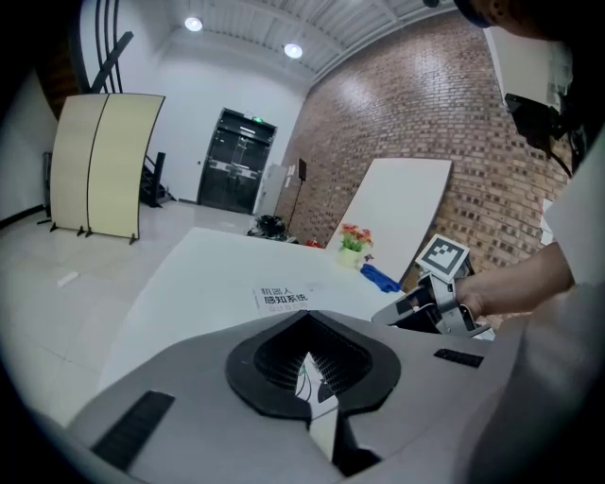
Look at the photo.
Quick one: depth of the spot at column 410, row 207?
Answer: 3.4 ft from the camera.
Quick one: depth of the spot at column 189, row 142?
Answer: 10.1 ft from the camera.
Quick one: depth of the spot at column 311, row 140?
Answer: 10.0 ft from the camera.
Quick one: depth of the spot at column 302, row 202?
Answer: 9.8 ft from the camera.
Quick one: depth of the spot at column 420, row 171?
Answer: 3.4 ft from the camera.
